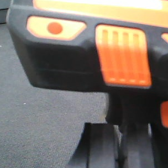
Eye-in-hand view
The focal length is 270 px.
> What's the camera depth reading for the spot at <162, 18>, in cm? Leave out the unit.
10.5
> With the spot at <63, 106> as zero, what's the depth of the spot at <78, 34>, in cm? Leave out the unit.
-27.8
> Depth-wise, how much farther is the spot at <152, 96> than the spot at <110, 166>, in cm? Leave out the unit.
2.6
